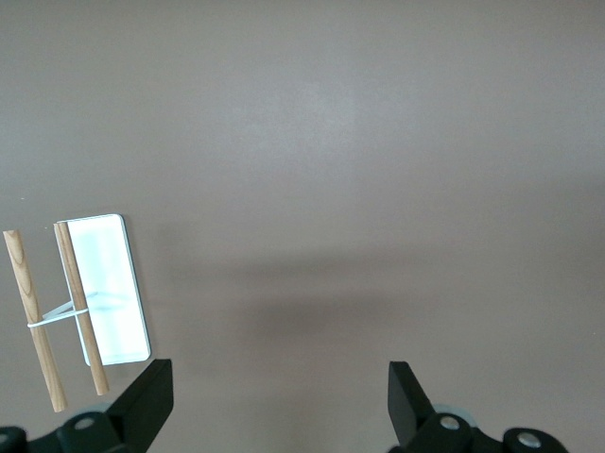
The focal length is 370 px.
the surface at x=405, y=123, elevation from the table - 0.000 m
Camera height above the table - 0.549 m
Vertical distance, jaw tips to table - 0.396 m
